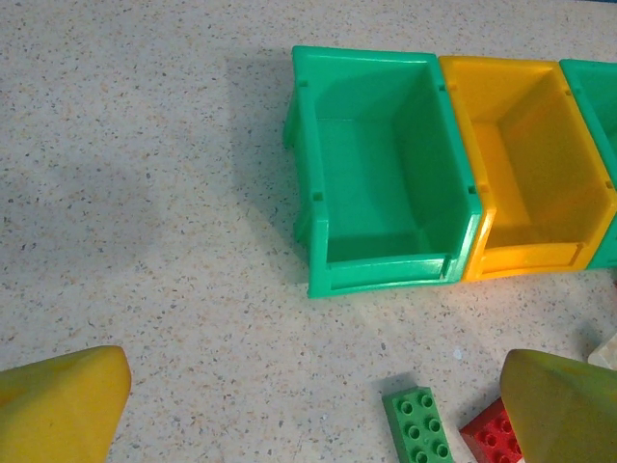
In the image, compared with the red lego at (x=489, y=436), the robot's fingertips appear higher.
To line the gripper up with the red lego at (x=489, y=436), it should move 12.6 cm right and 17.8 cm down.
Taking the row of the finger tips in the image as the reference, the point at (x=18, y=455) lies below it.
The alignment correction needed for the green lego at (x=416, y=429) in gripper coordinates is 7.2 cm right and 16.6 cm down.
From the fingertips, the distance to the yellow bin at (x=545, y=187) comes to 33.9 cm.
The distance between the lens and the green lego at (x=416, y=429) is 25.7 cm.
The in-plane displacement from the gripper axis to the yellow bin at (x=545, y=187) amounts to 21.2 cm right and 4.7 cm down.
